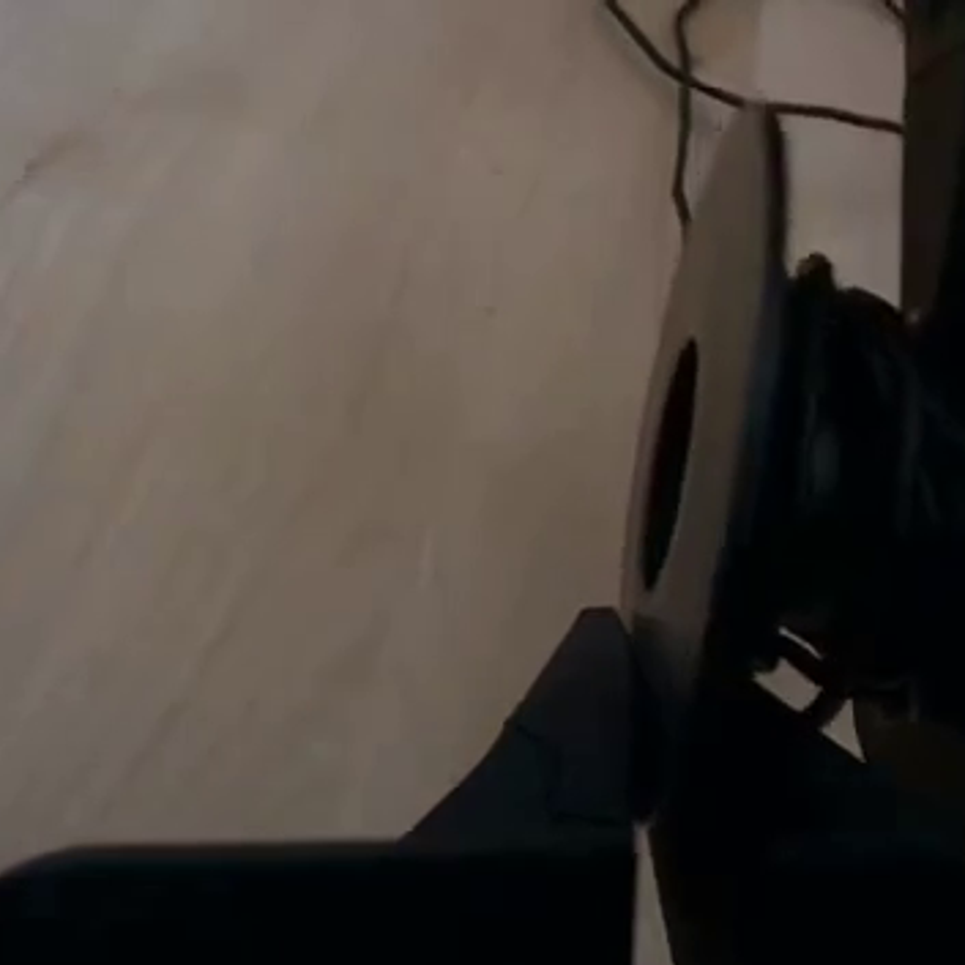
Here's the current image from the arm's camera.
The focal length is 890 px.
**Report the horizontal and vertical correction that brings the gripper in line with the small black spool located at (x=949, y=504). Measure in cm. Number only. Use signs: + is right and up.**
+2.4, +2.9

